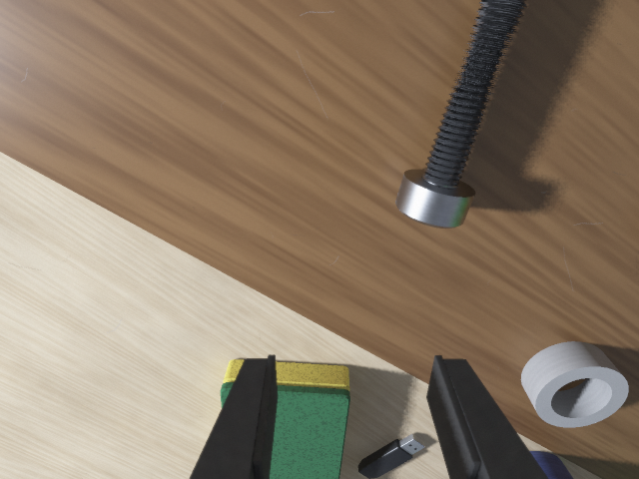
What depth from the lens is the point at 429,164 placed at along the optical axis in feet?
0.533

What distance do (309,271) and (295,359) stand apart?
0.064 meters

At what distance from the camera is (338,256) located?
7.95 inches

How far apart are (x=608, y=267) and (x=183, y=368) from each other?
0.244m

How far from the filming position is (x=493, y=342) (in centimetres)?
22.6

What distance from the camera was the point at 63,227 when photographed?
0.650 ft

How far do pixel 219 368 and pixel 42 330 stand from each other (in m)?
0.105

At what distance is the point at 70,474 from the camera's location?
0.298 meters

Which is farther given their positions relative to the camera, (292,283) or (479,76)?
(292,283)

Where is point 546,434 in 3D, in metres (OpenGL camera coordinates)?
(0.151, -0.130, -0.263)

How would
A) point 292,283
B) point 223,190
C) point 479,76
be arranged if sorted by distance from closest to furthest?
point 479,76 → point 223,190 → point 292,283

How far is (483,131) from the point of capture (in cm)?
17.1

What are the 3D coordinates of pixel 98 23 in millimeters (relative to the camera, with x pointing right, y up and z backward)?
(-87, 85, -155)

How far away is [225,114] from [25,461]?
1.004 feet

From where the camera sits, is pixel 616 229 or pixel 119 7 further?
pixel 616 229

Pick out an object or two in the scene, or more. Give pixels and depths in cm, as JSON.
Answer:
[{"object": "sponge", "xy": [306, 418], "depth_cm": 22.5}, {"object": "bolt", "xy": [460, 124], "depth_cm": 14.9}, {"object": "plug", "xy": [390, 456], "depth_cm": 26.7}]

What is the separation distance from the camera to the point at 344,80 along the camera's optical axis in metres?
0.162

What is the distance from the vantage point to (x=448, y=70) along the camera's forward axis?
0.160m
